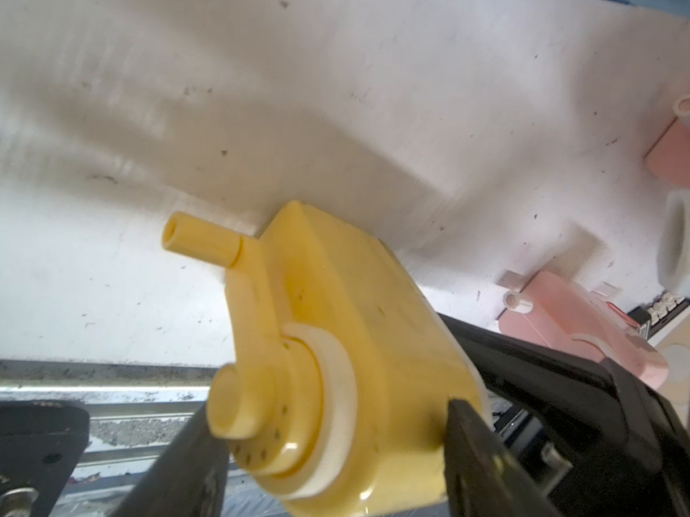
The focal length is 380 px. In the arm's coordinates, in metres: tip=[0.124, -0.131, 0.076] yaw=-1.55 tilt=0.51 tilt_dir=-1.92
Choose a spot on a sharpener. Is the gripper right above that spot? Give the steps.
Sharpener: pixel (348, 335)
Spot straight below the gripper: (337, 420)
Gap right in the picture ≈ 0.006 m
Gap up in the picture ≈ 0.020 m
Picture right, in the arm's axes = (cos(yaw), sin(yaw)) = (cos(-1.55), sin(-1.55)) = (0.021, -1.000)
Picture up, in the arm's axes = (-sin(yaw), cos(yaw)) = (1.000, 0.021)
Move = gap right × picture right + gap up × picture up = 0.006 × (0.021, -1.000) + 0.020 × (1.000, 0.021) = (0.020, -0.006) m
Goal = tip + move = (0.124, -0.131) + (0.020, -0.006) = (0.144, -0.137) m
Length of the move = √(0.020² + (-0.006)²) = 0.021 m
Lined up (within 0.02 m)? 0.021 ≥ 0.02, so no
